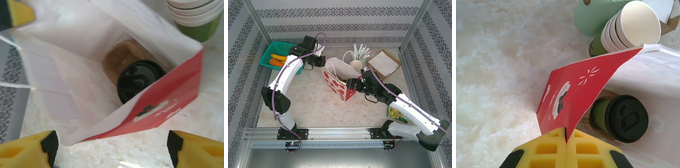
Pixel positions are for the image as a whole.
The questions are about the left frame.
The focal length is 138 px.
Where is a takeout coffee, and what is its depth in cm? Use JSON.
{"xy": [140, 82], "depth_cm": 22.1}
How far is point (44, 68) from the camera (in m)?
0.18
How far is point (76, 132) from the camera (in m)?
0.13
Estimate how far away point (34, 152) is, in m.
0.07
